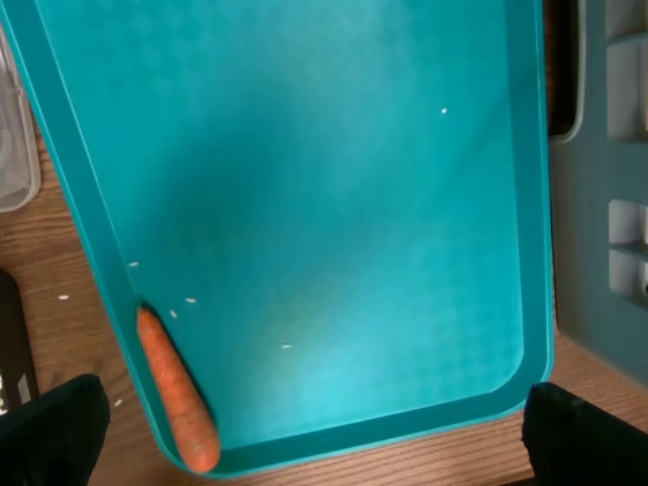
The range from the camera to pixel (578, 142) is twenty-seven centimetres.
Measured from the camera, pixel (339, 119) is twenty-eight centimetres away.
The distance separating pixel (27, 374) and pixel (339, 119) is roughly twenty-seven centimetres.
Looking through the camera, pixel (365, 213) is about thirty centimetres away.
Looking through the camera, pixel (342, 343) is about thirty-two centimetres away.
